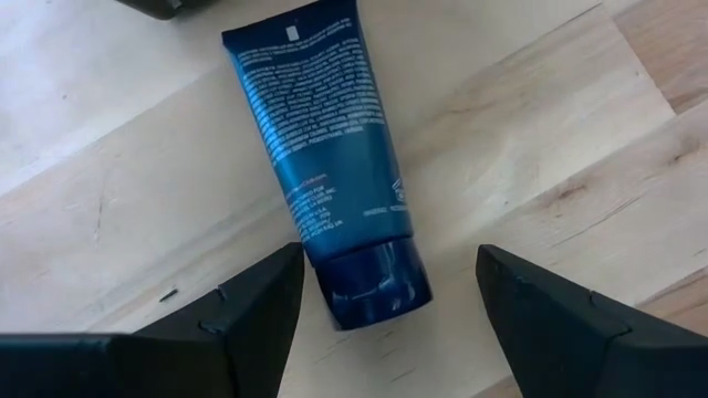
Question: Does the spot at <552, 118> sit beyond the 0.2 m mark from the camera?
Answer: nope

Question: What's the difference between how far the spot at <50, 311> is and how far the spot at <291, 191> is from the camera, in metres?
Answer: 0.020 m

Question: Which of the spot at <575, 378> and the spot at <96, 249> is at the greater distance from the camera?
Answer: the spot at <96, 249>

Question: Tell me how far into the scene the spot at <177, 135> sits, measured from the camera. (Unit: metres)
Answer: 0.124 m

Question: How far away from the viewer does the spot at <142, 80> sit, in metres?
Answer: 0.125 m

